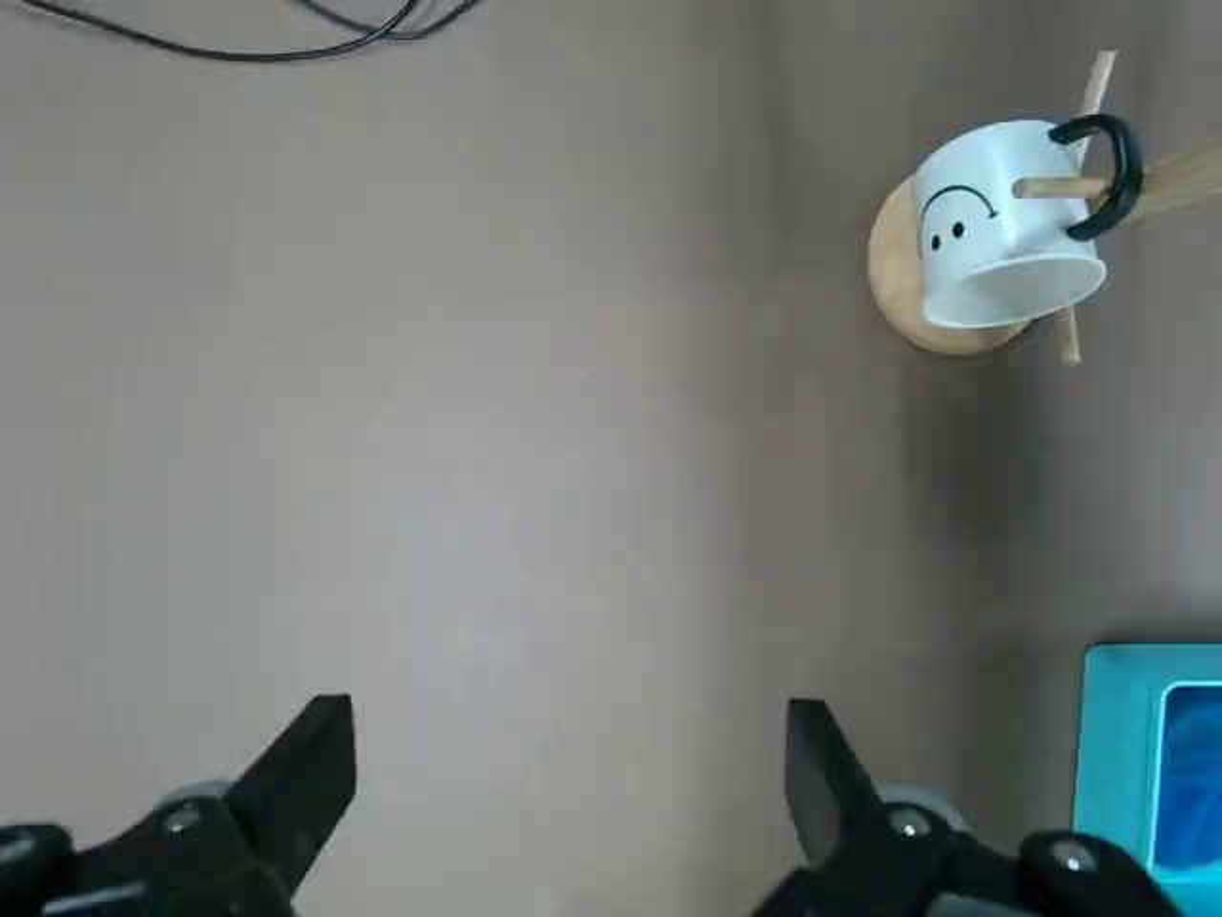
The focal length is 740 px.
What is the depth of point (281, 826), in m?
0.11
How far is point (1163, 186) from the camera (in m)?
0.36
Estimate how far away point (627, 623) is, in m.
0.63
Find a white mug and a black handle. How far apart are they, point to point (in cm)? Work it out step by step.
White mug: at (1007, 258), depth ≈ 38.3 cm
Black handle: at (1127, 151), depth ≈ 36.0 cm
Gap across the image ≈ 6.6 cm
Depth gap = 38.3 - 36.0 = 2.3 cm
Distance = √(gap across the image² + depth gap²) = √(6.6² + 2.3²) = 7.0 cm
